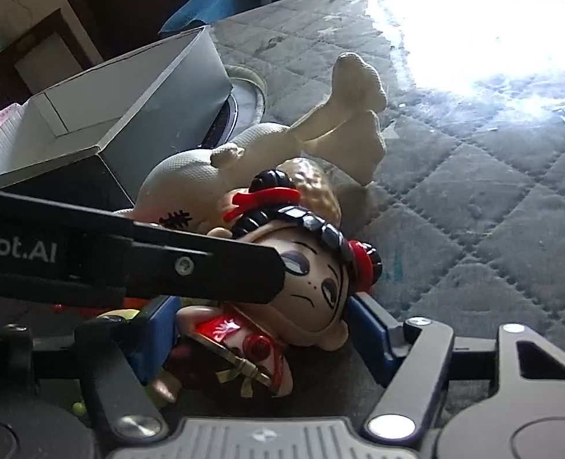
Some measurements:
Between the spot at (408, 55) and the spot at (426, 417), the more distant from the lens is the spot at (408, 55).
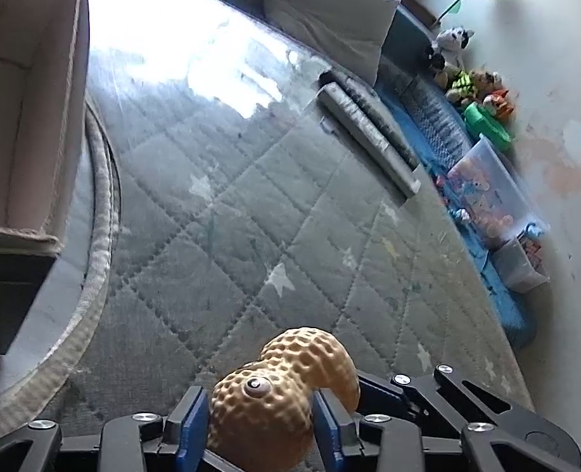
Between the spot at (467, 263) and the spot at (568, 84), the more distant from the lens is the spot at (568, 84).
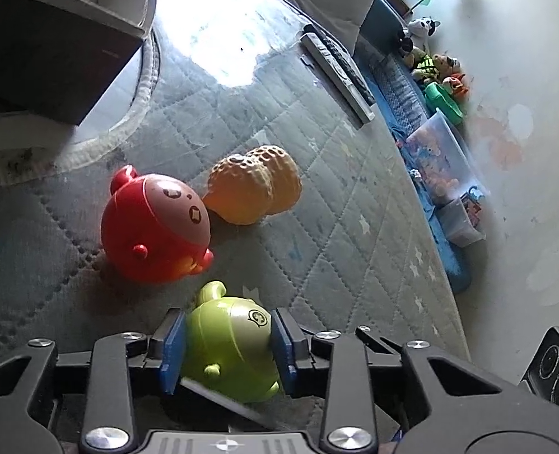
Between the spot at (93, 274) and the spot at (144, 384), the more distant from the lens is the spot at (93, 274).
